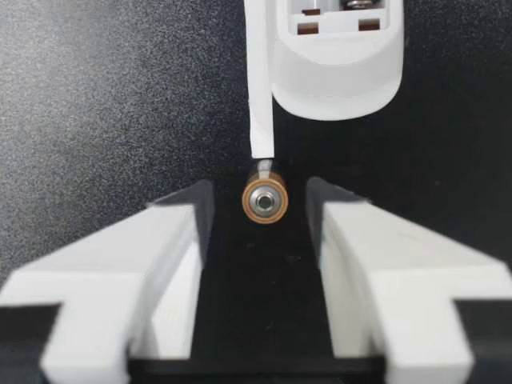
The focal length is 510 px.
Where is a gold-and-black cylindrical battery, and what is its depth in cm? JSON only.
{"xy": [266, 195], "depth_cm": 15.2}
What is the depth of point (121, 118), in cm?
19.5
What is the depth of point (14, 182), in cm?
20.0
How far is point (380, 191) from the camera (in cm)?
19.8
